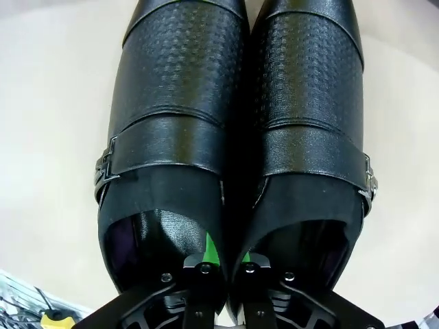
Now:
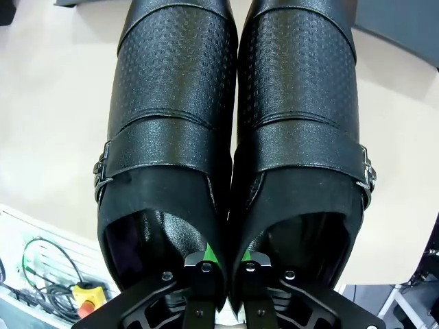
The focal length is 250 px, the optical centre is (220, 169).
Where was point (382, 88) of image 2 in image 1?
out of view
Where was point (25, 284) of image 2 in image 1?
out of view
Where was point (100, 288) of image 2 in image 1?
[70, 318]
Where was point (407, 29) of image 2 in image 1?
out of view
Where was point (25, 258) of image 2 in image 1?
out of view
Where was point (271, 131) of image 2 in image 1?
moved
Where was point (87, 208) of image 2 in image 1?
[22, 253]
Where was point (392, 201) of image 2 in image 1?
out of view
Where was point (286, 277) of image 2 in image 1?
on the gripper
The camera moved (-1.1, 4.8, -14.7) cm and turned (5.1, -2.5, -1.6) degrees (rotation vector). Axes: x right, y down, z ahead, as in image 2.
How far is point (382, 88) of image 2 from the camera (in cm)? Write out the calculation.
Match in image 1: out of view, so can't triangulate
Depth ≈ 30.2 cm
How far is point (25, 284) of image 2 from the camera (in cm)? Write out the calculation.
Match in image 1: out of view, so can't triangulate
Depth ≈ 52.3 cm
